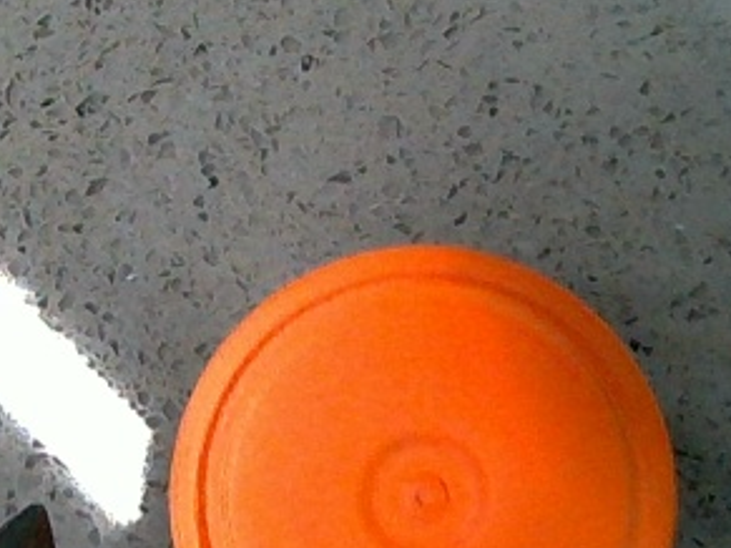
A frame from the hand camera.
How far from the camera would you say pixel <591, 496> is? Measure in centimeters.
8.7cm
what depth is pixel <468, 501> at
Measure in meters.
0.087m
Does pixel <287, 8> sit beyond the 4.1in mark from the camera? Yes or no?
Yes
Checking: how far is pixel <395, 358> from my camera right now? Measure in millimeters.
88mm
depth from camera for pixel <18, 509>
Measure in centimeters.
16.3cm
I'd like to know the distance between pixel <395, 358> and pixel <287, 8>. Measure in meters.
0.098m
